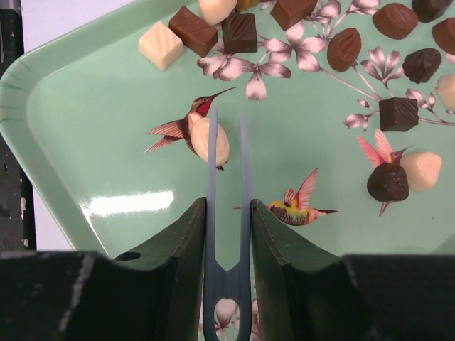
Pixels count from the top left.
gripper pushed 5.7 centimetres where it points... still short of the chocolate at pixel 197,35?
Yep

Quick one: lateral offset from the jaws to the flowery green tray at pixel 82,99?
Left: 11.0 centimetres

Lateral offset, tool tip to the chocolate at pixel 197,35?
Left: 2.4 centimetres

